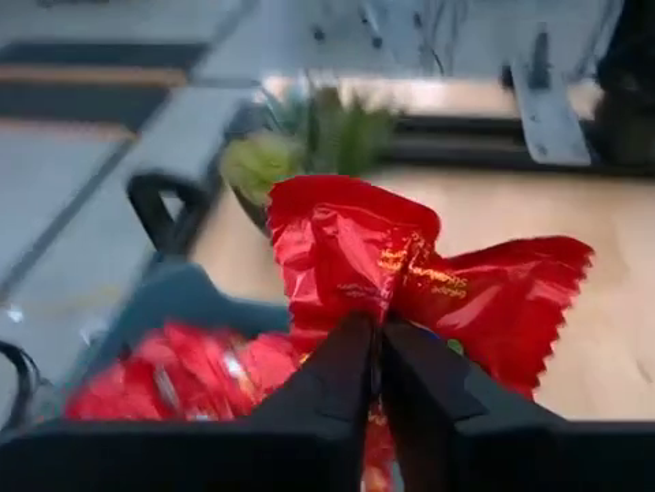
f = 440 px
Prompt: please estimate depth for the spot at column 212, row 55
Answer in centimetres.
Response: It's 265 centimetres away.

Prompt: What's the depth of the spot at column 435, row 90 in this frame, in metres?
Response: Somewhere near 0.49 metres.

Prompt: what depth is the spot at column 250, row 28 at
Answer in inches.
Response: Around 113 inches.

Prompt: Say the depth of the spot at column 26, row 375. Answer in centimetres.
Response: About 118 centimetres.

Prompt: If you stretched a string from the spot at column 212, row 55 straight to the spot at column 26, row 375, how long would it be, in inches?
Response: They're about 82 inches apart.

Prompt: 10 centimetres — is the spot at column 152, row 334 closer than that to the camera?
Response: No

